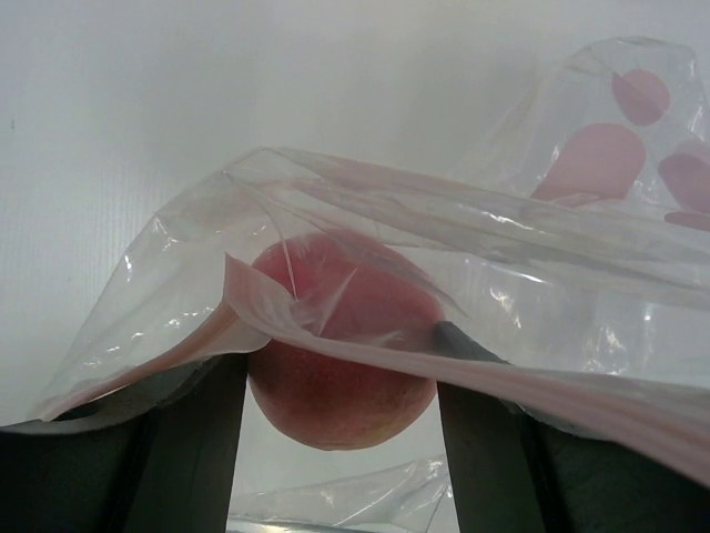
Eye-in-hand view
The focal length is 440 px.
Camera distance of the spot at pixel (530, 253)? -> 314 millimeters
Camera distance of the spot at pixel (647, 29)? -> 296 millimeters
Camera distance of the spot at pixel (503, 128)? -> 303 millimeters
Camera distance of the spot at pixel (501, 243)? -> 314 millimeters
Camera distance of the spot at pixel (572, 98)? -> 304 millimeters
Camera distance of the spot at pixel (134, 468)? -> 65 millimeters
